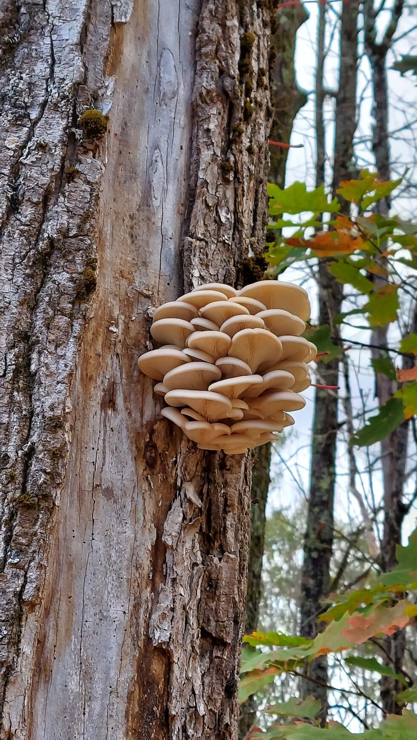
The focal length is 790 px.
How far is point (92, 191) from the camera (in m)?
0.961
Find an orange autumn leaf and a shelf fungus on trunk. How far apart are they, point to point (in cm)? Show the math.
Orange autumn leaf: pixel (377, 622), depth ≈ 113.9 cm
Shelf fungus on trunk: pixel (232, 362), depth ≈ 91.6 cm
Offset in the image plane ≈ 43.4 cm
Depth offset = 113.9 - 91.6 = 22.3 cm
Distance = √(offset in the image plane² + depth offset²) = √(43.4² + 22.3²) = 48.8 cm
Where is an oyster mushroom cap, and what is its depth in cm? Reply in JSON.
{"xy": [279, 297], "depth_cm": 98.2}
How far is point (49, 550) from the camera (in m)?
0.879
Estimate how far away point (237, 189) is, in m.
1.085
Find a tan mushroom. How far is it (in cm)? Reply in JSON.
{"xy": [201, 402], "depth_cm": 90.6}
